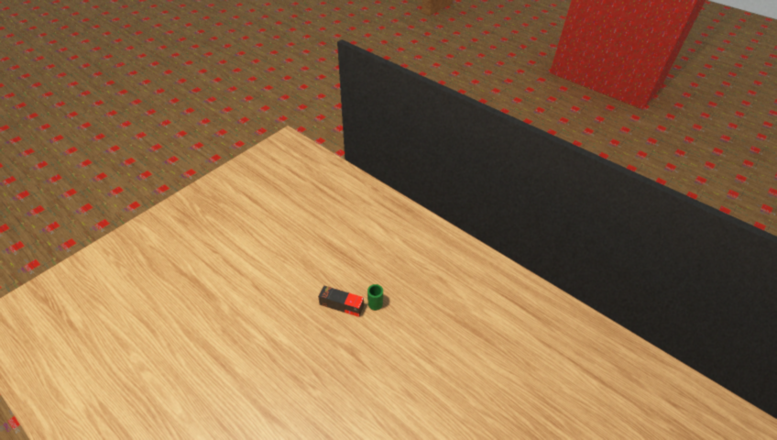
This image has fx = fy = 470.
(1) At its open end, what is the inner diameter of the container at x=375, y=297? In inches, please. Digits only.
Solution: 1.0
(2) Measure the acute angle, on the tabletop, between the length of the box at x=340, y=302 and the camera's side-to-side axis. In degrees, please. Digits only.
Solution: 18
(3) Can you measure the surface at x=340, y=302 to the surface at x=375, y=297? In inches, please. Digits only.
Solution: 2.8
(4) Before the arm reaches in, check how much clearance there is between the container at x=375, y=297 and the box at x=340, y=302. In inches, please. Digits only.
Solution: 0.3
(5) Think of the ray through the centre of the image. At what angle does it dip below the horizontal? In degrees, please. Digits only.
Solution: 48
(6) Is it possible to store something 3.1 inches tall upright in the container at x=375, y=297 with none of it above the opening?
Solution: No.
